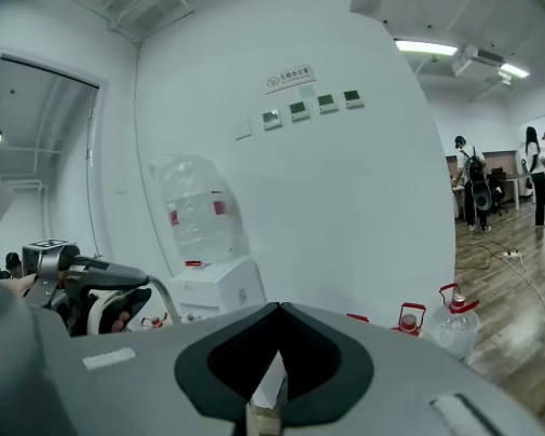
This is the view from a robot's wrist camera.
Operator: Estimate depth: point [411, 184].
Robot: 559 millimeters
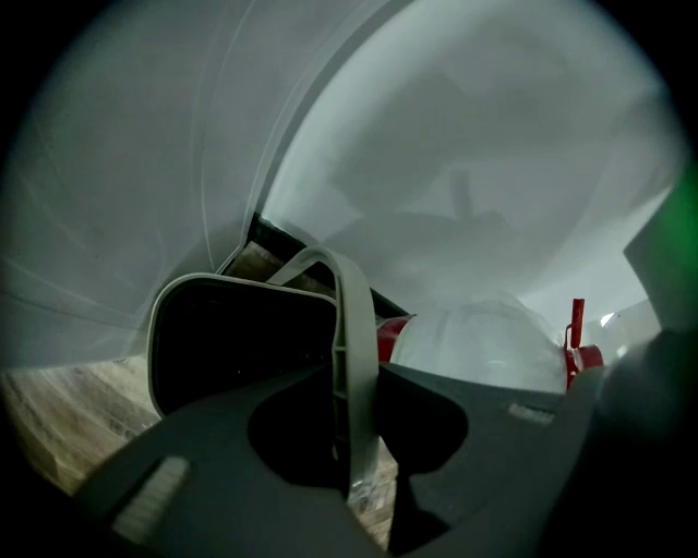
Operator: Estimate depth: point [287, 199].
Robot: 241 millimeters
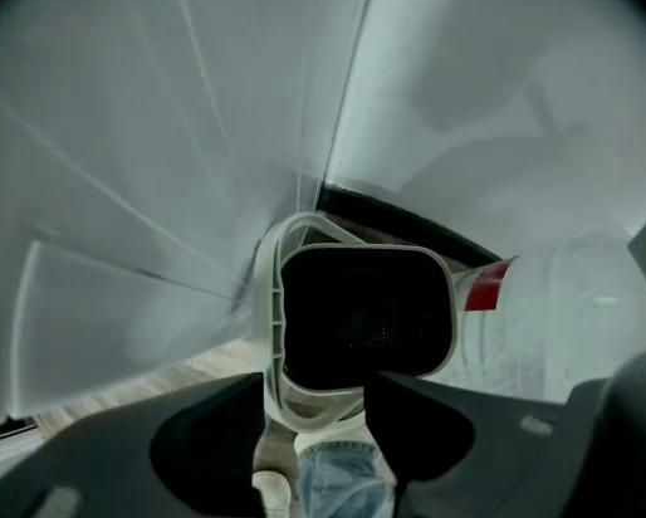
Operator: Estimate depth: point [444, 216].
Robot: 341 millimeters
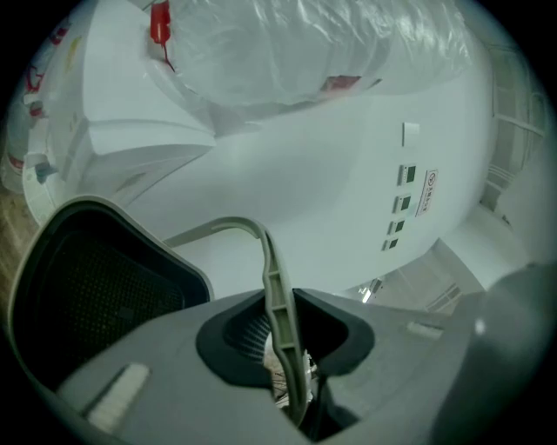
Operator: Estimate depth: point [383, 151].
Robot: 326 millimeters
